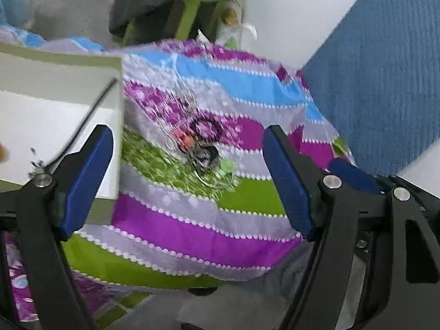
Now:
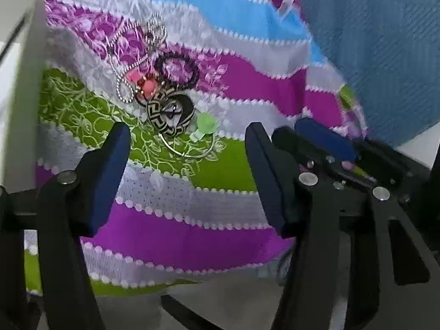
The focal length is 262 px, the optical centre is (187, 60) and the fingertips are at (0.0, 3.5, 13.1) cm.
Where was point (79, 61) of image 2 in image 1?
[140, 122]
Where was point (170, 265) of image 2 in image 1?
[201, 258]
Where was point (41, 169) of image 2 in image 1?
[121, 194]
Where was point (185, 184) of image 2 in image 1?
[212, 204]
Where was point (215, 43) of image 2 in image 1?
[233, 109]
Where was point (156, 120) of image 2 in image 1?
[193, 162]
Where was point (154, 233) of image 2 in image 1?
[190, 235]
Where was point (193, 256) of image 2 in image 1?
[217, 254]
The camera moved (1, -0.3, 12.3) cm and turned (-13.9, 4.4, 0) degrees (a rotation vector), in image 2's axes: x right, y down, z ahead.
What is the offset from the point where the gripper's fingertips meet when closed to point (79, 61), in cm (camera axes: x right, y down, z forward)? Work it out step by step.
In image 1: (140, 122)
Lens distortion: too large to triangulate
Depth ≈ 23.6 cm
Right of the camera ≈ -10.3 cm
Down from the camera ≈ 0.1 cm
From the fingertips = (right, down, depth) - fingertips = (-10.3, 0.1, 23.6) - (0.0, 3.5, 13.1) = (-10.3, -3.4, 10.5) cm
Between the fingers? no
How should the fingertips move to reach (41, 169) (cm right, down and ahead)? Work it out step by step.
In image 1: (121, 194)
Lens distortion: too large to triangulate
Depth ≈ 17.6 cm
Right of the camera ≈ -11.9 cm
Down from the camera ≈ 8.9 cm
From the fingertips = (right, down, depth) - fingertips = (-11.9, 8.9, 17.6) - (0.0, 3.5, 13.1) = (-11.9, 5.4, 4.5) cm
Between the fingers? no
